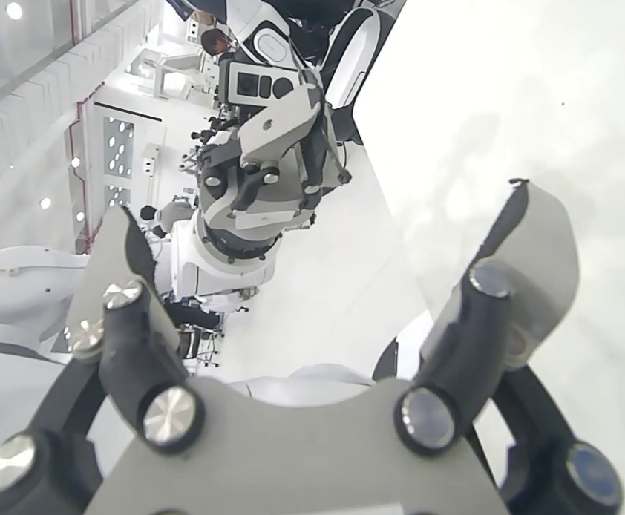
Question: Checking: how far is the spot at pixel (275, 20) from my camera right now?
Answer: 1.43 m

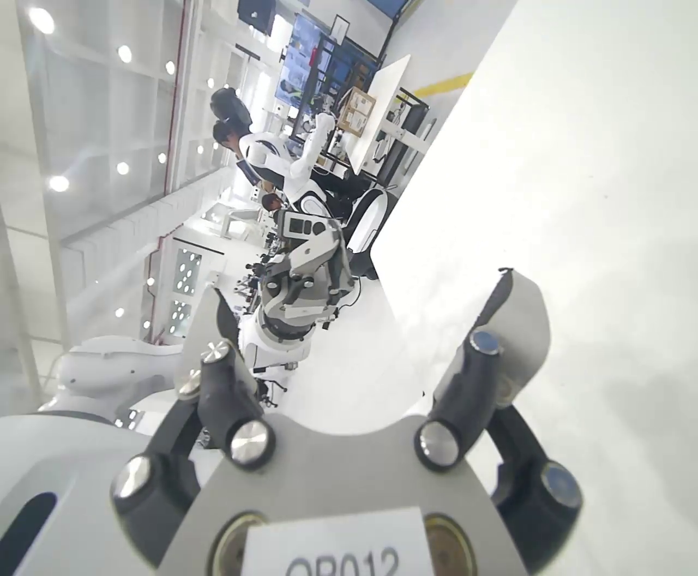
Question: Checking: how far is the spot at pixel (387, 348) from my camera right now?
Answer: 1.69 m

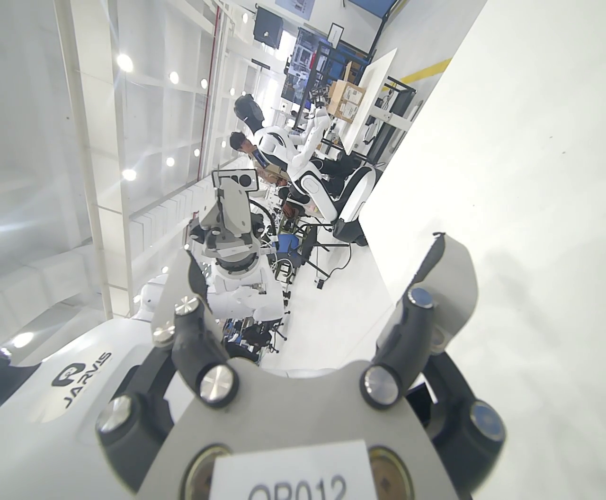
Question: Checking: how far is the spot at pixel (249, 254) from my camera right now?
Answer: 0.30 m

